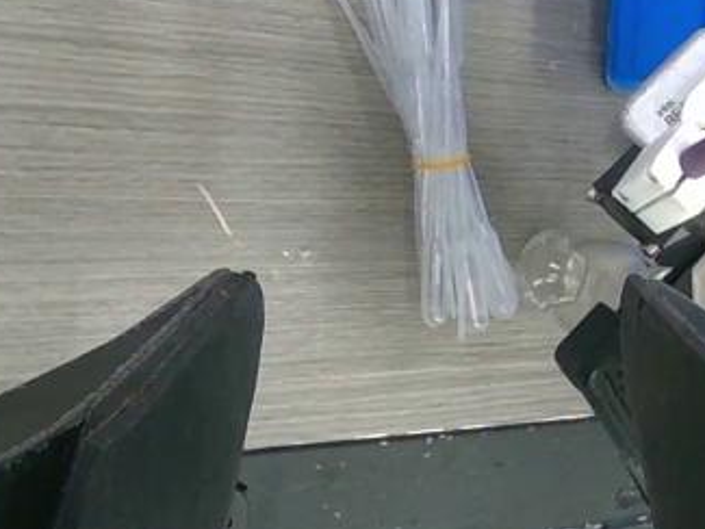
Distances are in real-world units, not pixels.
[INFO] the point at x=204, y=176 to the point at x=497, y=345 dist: 16 centimeters.
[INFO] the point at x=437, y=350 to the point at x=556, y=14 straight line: 17 centimeters.
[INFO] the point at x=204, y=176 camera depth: 34 centimeters.
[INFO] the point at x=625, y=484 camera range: 45 centimeters.
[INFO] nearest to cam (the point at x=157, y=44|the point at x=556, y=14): The point at x=157, y=44.
